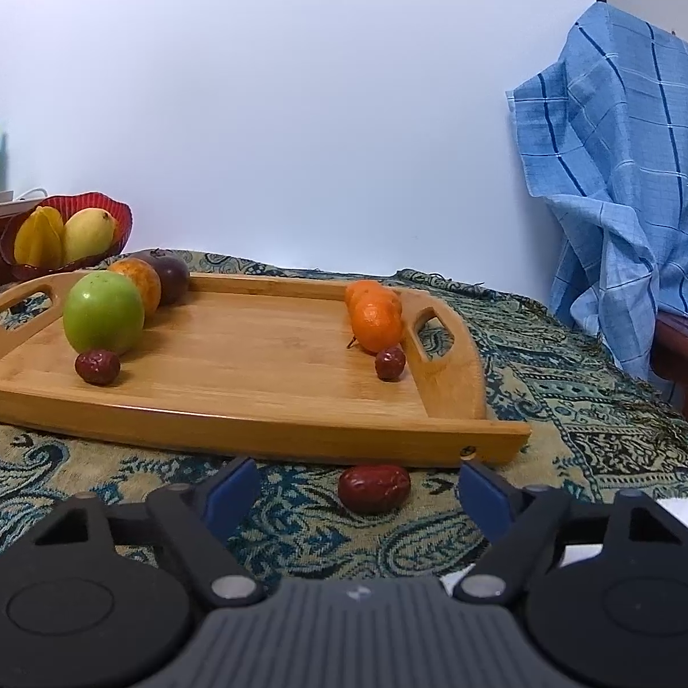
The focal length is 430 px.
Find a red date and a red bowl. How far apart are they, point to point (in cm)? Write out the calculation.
Red date: pixel (380, 488), depth ≈ 17.5 cm
Red bowl: pixel (67, 203), depth ≈ 57.3 cm
Difference across the image ≈ 61.3 cm
Depth difference = 57.3 − 17.5 = 39.8 cm
Total distance = √(difference across the image² + depth difference²) = √(61.3² + 39.8²) = 73.1 cm
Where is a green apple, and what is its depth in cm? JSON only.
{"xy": [102, 312], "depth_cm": 22.9}
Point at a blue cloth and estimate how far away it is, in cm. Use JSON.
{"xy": [638, 139], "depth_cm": 55.2}
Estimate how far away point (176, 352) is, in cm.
27.5
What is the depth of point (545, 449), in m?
0.233
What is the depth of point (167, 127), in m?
0.646
